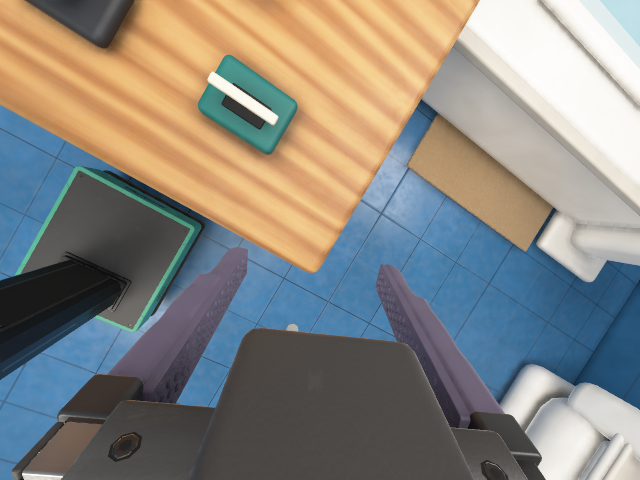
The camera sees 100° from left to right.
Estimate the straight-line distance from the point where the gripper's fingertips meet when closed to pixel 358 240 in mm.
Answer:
1149

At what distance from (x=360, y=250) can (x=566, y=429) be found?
128.1 centimetres

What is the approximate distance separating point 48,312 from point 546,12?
5.387ft

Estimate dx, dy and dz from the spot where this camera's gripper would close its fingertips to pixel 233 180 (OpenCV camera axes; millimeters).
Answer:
(-132, -111, 256)

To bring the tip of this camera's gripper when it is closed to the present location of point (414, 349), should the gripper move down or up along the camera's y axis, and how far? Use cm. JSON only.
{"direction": "down", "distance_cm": 2.5}

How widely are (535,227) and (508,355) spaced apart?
754 millimetres

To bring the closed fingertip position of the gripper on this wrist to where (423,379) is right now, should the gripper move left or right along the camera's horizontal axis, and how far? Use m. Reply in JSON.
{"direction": "right", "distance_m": 0.020}

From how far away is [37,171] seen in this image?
1024mm

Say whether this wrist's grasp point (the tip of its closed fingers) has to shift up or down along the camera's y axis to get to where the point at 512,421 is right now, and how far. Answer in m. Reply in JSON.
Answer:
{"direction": "down", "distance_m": 0.031}

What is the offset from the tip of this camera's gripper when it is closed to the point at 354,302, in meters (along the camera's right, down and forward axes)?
(0.176, 0.294, 1.176)

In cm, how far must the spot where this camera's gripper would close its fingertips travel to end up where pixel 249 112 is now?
30.6

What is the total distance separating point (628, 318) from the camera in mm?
1635

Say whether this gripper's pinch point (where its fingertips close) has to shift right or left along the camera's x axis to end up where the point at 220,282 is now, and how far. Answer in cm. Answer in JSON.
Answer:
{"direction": "left", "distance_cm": 4.1}

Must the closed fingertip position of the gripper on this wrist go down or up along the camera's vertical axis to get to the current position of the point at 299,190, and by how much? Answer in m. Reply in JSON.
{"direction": "up", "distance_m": 0.099}

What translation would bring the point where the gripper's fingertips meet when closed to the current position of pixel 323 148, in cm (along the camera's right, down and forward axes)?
(1.0, -16.8, 27.5)

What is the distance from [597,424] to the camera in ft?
3.958

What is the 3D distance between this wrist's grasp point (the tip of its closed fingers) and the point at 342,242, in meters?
1.125

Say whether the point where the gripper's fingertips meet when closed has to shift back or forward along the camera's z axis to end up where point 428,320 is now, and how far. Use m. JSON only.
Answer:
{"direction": "back", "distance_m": 0.054}

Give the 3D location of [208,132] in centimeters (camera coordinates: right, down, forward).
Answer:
(-16.9, -16.3, 40.7)

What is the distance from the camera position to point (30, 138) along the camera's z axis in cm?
100.5
